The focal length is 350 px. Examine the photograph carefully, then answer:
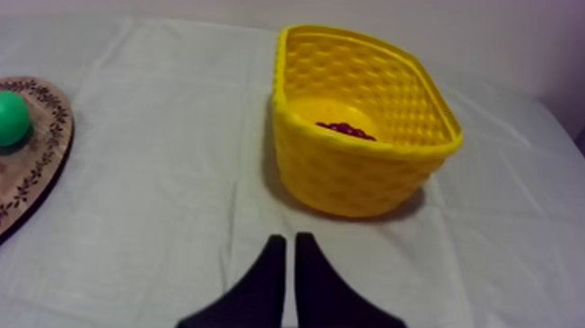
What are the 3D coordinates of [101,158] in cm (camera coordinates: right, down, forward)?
(-21.0, -0.6, 34.2)

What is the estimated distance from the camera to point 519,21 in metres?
0.60

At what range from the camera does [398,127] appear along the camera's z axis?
1.424ft

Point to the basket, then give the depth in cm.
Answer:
(353,179), 29.5 cm

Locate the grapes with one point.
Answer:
[345,129]

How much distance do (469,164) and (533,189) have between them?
126 mm

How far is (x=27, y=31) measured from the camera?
510mm

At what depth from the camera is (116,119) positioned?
388 mm

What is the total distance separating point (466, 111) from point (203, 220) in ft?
1.60

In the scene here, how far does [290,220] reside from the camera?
33.6 centimetres

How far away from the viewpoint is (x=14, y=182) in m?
0.28

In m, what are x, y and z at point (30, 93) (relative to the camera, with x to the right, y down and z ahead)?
(-0.366, -0.097, 0.379)

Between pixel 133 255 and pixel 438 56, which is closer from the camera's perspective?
pixel 133 255

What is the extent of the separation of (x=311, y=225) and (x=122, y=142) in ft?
0.76

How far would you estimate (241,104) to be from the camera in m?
0.45

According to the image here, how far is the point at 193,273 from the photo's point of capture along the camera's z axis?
27.7cm

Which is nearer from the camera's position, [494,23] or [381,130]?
[381,130]

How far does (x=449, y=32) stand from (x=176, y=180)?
60.7 cm

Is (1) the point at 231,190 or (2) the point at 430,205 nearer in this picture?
(1) the point at 231,190
